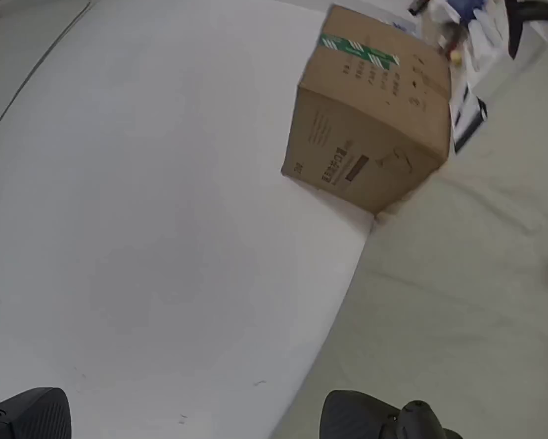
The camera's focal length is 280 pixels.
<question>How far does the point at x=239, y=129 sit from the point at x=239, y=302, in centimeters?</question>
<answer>About 88.3 centimeters.</answer>
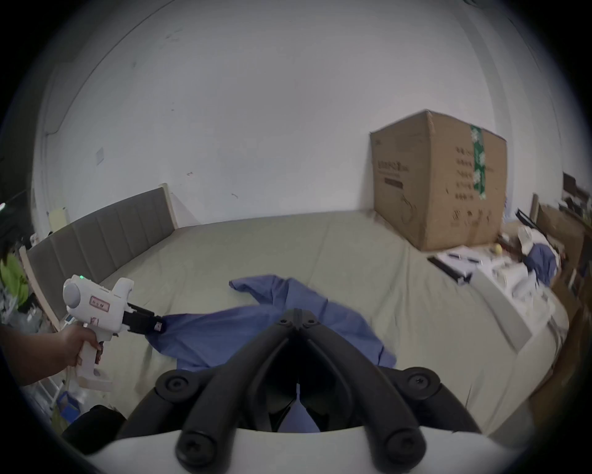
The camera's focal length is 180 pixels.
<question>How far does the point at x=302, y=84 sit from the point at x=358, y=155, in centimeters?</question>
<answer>About 58.7 centimeters.</answer>
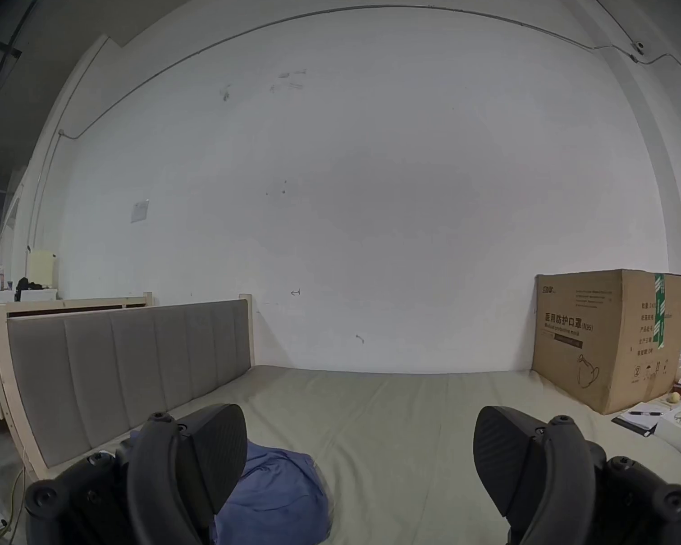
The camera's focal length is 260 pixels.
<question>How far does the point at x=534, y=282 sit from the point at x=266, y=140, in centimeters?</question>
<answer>About 171.8 centimeters.</answer>
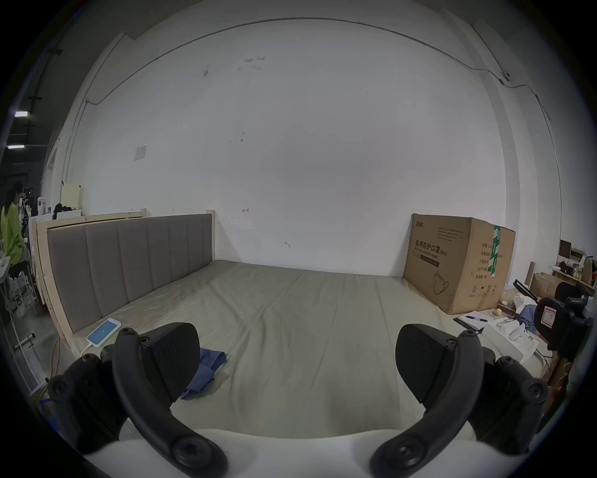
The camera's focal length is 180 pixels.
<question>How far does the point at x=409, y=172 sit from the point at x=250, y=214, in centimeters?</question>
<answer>About 124.7 centimeters.</answer>
